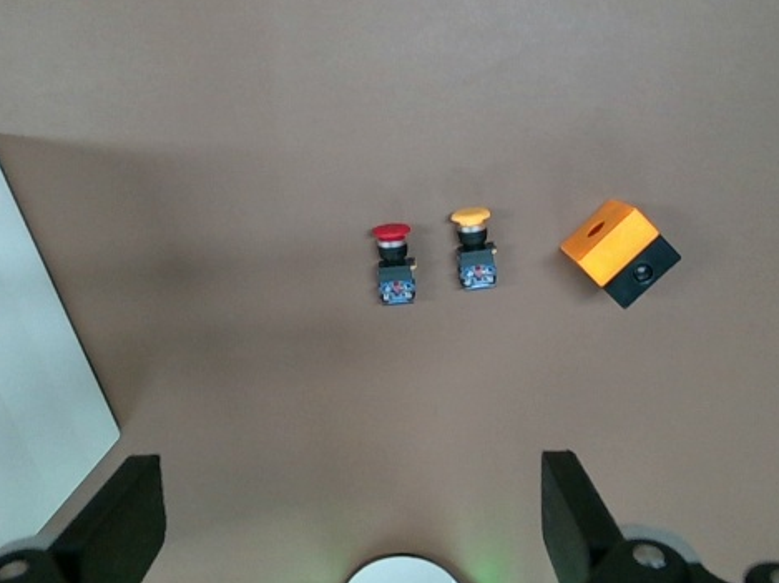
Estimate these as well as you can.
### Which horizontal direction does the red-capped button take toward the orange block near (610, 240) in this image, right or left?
Right.

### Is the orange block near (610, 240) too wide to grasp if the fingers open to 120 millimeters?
Nope.

